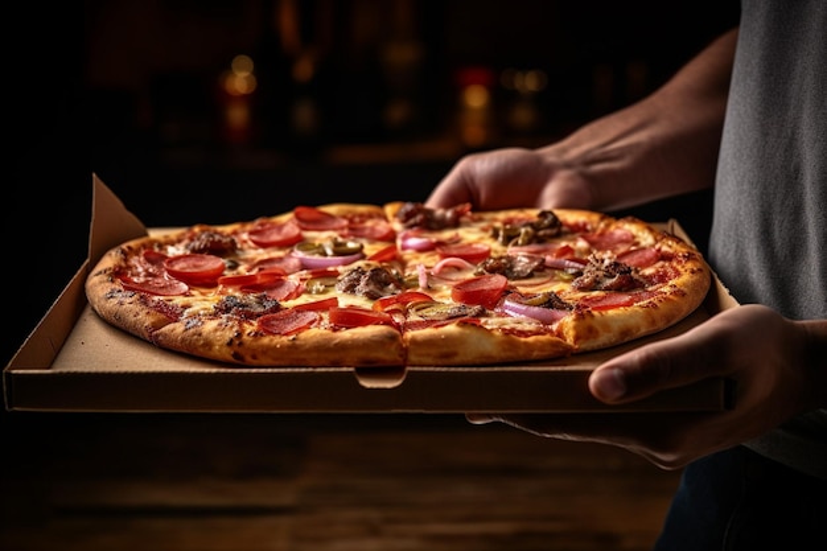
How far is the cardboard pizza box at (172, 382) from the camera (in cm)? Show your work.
Endpoints: (55, 299), (734, 299)
True size ≈ 34.6 cm
Size in the image = 734 − 55 = 679 px
Focal length ≈ 1290 px
Depth = focal length × true size / size in the image = 1290 × 34.6 / 679 = 65.7 cm
